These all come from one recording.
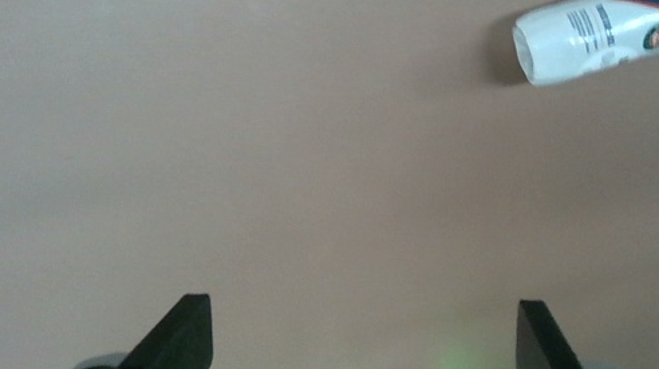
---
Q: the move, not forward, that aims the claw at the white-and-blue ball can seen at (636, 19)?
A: 0.229 m right and 0.138 m up.
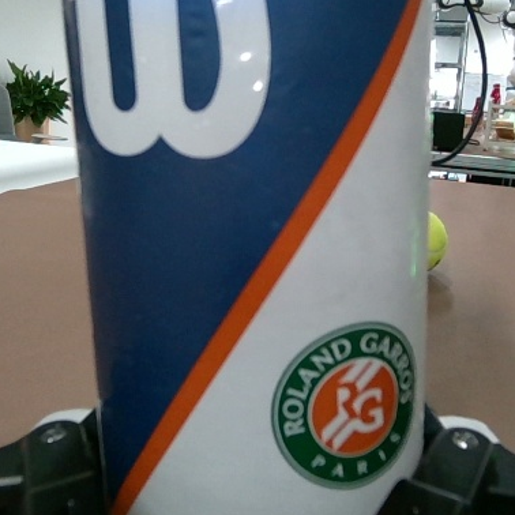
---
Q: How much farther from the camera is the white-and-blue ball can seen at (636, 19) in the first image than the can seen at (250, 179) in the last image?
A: 0.401 m.
